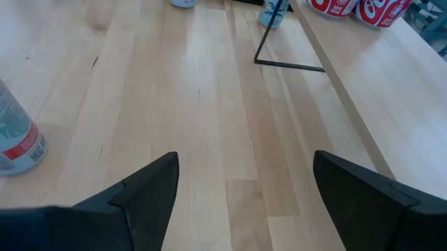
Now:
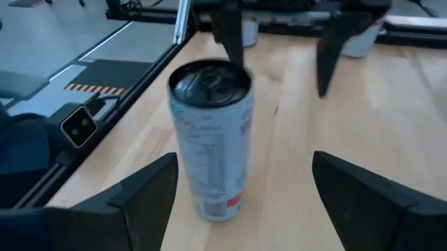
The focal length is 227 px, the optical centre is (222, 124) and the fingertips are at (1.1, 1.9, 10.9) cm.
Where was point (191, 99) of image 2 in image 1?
out of view
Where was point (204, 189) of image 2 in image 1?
out of view
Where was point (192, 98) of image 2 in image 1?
out of view
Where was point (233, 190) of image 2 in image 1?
[5, 141]
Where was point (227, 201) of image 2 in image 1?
[4, 152]
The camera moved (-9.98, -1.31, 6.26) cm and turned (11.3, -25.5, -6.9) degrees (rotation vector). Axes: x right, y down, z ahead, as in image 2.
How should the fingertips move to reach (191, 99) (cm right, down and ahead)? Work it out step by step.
Same point in image 1: out of view, so can't triangulate
Depth ≈ 13.7 cm
Right of the camera = (x − centre x) × depth / focal length = (191 − 222) × 13.7 / 227 = -1.9 cm
Down from the camera = (y − centre y) × depth / focal length = (99 − 124) × 13.7 / 227 = -1.5 cm
From the fingertips = (right, down, depth) − fingertips = (-1.9, -1.5, 13.7) − (1.1, 1.9, 10.9) = (-3.0, -3.4, 2.8) cm
Between the fingers? no
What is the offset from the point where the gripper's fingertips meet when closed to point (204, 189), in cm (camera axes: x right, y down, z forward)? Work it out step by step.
Same point in image 1: out of view, so can't triangulate
Depth ≈ 18.7 cm
Right of the camera = (x − centre x) × depth / focal length = (204 − 222) × 18.7 / 227 = -1.5 cm
Down from the camera = (y − centre y) × depth / focal length = (189 − 124) × 18.7 / 227 = 5.4 cm
From the fingertips = (right, down, depth) − fingertips = (-1.5, 5.4, 18.7) − (1.1, 1.9, 10.9) = (-2.6, 3.5, 7.8) cm
Between the fingers? no
